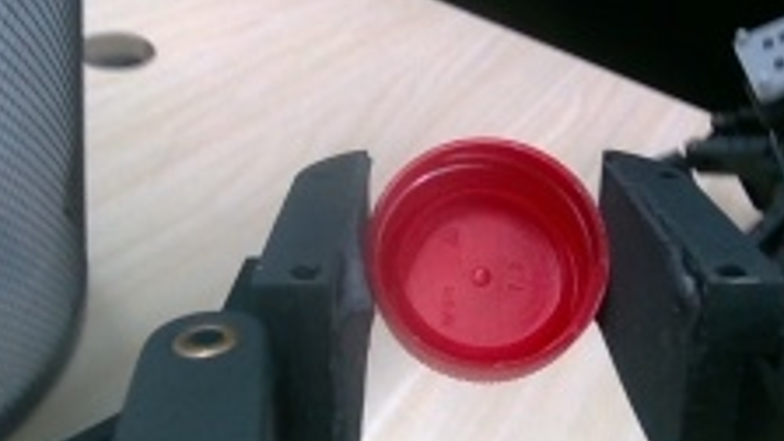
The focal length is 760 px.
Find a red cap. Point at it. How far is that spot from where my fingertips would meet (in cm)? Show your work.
Where the fingertips would meet: at (478, 218), depth ≈ 11.4 cm
Red cap: at (484, 257), depth ≈ 9.9 cm
Ahead = object depth - fingertip depth = 9.9 - 11.4 = -1.5 cm
Right of the fingertips ≈ 0.0 cm
Down from the fingertips ≈ 0.4 cm
Total distance = √(ahead² + right² + down²) = √((-1.5)² + 0.0² + 0.4²) = 1.6 cm
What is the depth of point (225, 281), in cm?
33.6
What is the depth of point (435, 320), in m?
0.096
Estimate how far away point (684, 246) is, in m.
0.079
